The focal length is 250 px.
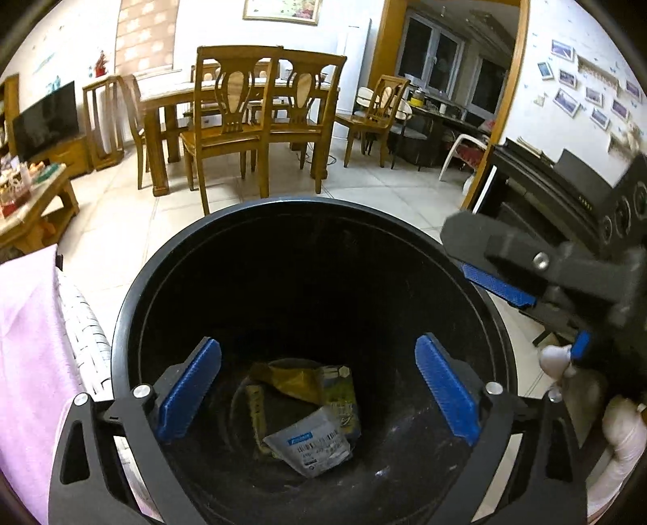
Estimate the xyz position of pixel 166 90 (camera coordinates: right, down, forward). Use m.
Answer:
(-1.010, -1.213, 1.110)

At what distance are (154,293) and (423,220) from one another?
1939 millimetres

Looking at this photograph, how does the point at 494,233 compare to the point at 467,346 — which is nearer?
the point at 494,233

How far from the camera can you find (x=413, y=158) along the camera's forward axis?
8.651 ft

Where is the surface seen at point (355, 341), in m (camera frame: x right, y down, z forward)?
(0.052, 0.096, 0.330)

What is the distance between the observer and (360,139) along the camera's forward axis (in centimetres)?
281.0

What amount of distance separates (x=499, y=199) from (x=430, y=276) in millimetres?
1735

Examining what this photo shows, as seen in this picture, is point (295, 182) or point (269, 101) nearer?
point (269, 101)

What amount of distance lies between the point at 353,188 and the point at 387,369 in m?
1.85

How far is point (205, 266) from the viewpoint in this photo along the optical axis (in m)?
0.19

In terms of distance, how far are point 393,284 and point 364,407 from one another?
19.3cm

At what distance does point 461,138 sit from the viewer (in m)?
2.06

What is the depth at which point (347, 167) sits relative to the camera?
2288 millimetres

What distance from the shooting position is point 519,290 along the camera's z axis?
123mm

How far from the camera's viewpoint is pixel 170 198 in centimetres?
154.8

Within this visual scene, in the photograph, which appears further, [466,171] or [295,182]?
[466,171]

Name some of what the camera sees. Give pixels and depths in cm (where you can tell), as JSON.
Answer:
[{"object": "dark piano", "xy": [545, 181]}, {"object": "blue label", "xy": [300, 439], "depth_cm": 27.8}, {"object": "black round bin", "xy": [134, 306], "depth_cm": 12.1}, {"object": "yellow-green wrapper", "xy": [299, 380], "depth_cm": 35.8}, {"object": "purple cloth", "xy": [28, 343]}]

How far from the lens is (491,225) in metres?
0.07
